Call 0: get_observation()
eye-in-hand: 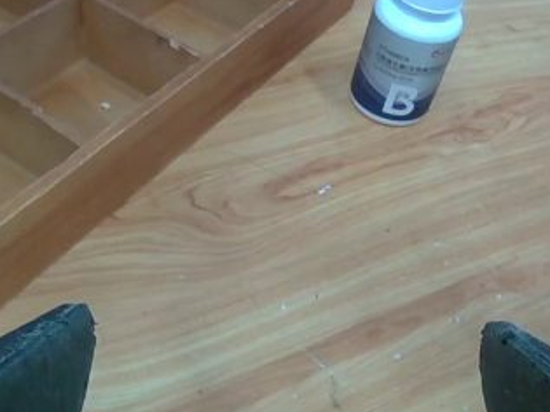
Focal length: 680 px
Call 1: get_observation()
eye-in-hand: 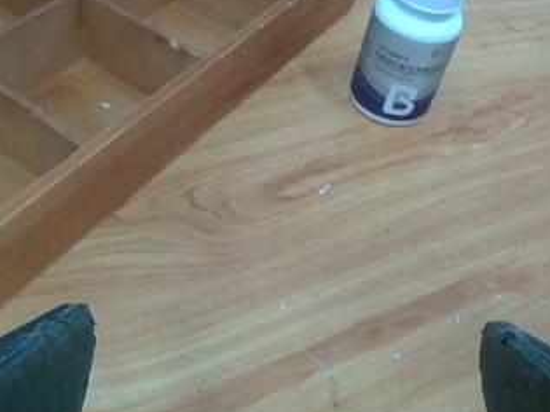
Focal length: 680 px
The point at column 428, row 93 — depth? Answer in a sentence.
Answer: The depth of the point at column 428, row 93 is 15.7 in.
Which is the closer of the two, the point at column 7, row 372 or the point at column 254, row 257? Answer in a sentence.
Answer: Looking at the point at column 7, row 372 and the point at column 254, row 257, the camera sits closer to the point at column 7, row 372.
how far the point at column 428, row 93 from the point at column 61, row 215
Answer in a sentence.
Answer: The segment joining the point at column 428, row 93 and the point at column 61, row 215 has a length of 8.7 in.
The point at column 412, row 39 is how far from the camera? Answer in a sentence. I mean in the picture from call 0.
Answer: The distance between the camera and the point at column 412, row 39 comes out to 14.4 in.
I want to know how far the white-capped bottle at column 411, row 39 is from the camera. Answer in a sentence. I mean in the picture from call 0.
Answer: The photo places the white-capped bottle at column 411, row 39 at a depth of 14.4 in.
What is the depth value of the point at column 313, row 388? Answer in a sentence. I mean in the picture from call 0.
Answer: The point at column 313, row 388 appears at a camera distance of 11.4 in.
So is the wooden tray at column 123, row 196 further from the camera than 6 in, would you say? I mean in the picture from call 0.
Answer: Yep.
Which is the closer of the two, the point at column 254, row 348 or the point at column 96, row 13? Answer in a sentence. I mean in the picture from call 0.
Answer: Of the point at column 254, row 348 and the point at column 96, row 13, the one in front from the camera's view is the point at column 254, row 348.
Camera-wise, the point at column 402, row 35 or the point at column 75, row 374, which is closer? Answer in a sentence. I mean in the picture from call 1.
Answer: Looking at the point at column 402, row 35 and the point at column 75, row 374, the camera sits closer to the point at column 75, row 374.
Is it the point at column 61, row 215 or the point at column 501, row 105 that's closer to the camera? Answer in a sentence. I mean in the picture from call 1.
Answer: Weighing the point at column 61, row 215 against the point at column 501, row 105 for camera distance, the nearer is the point at column 61, row 215.
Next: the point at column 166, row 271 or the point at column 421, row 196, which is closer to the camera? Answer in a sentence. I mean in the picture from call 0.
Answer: Of the point at column 166, row 271 and the point at column 421, row 196, the lower depth value goes to the point at column 166, row 271.
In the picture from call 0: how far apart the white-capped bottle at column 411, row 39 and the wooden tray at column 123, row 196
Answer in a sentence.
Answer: A string stretched from the white-capped bottle at column 411, row 39 to the wooden tray at column 123, row 196 would measure 6.8 in.
